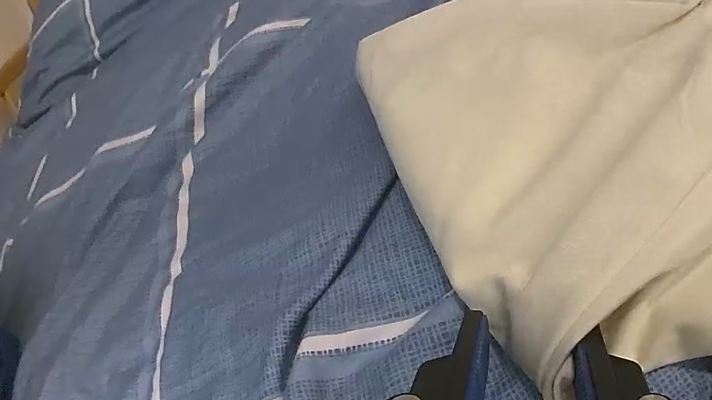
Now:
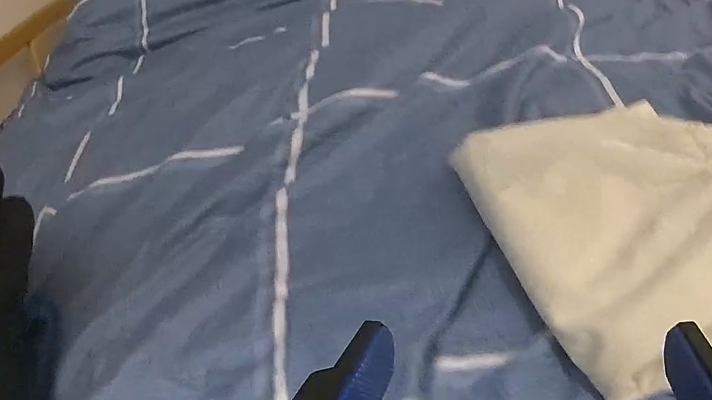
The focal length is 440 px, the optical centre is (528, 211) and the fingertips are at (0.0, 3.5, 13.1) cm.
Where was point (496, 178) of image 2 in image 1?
[383, 78]
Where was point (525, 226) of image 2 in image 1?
[414, 135]
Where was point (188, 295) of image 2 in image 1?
[98, 295]
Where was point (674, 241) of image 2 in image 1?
[635, 107]
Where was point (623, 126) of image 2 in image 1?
out of view
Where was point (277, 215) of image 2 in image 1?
[182, 185]
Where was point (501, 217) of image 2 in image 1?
[390, 130]
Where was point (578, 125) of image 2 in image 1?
out of view
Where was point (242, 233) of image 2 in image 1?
[151, 214]
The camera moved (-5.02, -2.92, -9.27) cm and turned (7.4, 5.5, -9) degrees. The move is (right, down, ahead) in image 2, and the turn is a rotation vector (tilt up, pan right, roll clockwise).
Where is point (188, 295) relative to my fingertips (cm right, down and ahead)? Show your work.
Match in image 1: (98, 295)
Lens distortion: too large to triangulate
Depth by eye ≈ 21.9 cm
Right of the camera ≈ -22.2 cm
Down from the camera ≈ 5.5 cm
From the fingertips = (right, down, depth) - fingertips = (-22.2, 5.5, 21.9) - (0.0, 3.5, 13.1) = (-22.2, 2.0, 8.8) cm
If I closed now, would that point be between the fingertips? no
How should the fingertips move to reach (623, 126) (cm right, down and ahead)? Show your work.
Match in image 1: out of view, so can't triangulate
Depth by eye ≈ 34.0 cm
Right of the camera ≈ 7.5 cm
Down from the camera ≈ -6.7 cm
From the fingertips = (right, down, depth) - fingertips = (7.5, -6.7, 34.0) - (0.0, 3.5, 13.1) = (7.5, -10.2, 20.9) cm
If I closed now, would that point be between the fingertips? no
